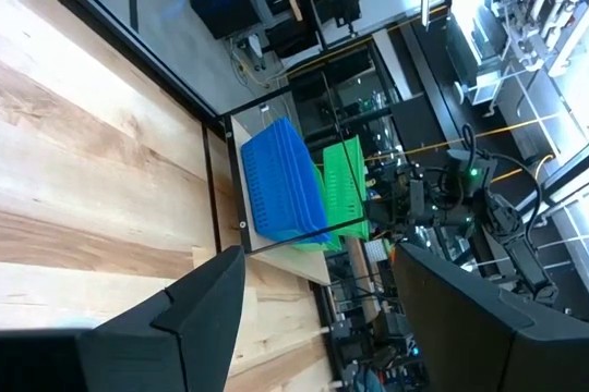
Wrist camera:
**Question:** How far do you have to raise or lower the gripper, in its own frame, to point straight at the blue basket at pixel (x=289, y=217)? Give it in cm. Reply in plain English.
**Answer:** Shift 10.5 cm down.

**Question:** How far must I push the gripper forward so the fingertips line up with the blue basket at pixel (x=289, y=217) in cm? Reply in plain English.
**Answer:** Close to 28.5 cm.

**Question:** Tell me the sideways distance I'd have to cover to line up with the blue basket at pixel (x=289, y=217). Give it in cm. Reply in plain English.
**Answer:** 0.8 cm left, more or less.

